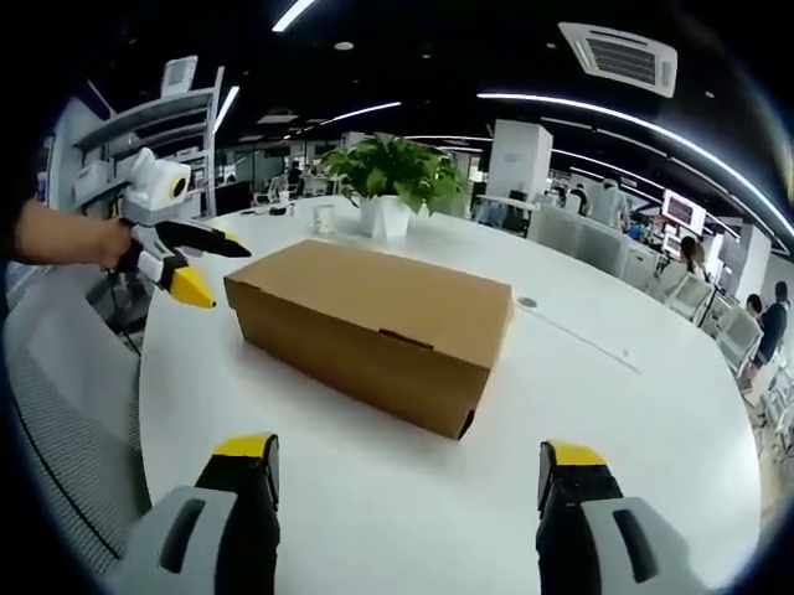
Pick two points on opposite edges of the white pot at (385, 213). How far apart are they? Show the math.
Physical size ~ 13.9 cm
Edges: (361, 217), (410, 217)
Size in the image = 410 - 361 = 49 px
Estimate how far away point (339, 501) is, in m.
0.15
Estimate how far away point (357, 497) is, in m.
0.16
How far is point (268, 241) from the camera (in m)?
0.67
